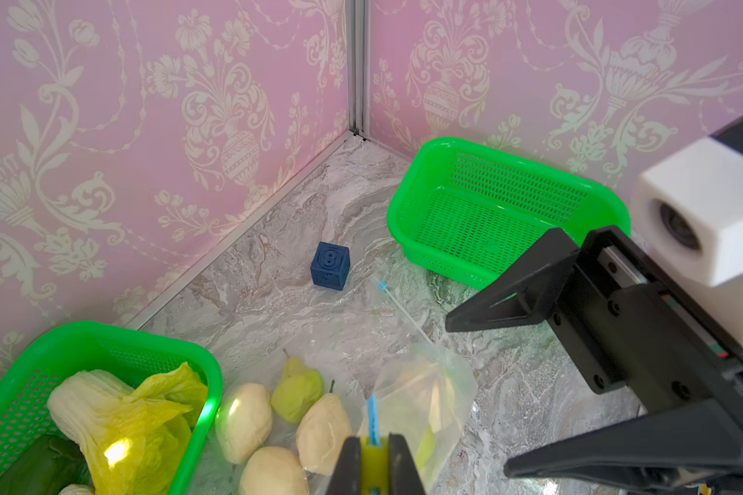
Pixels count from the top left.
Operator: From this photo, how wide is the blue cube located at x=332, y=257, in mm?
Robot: 63 mm
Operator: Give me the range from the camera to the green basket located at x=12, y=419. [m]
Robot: 0.396 m
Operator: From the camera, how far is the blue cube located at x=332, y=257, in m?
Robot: 0.546 m
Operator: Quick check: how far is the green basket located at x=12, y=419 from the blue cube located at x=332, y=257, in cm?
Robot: 44.6 cm
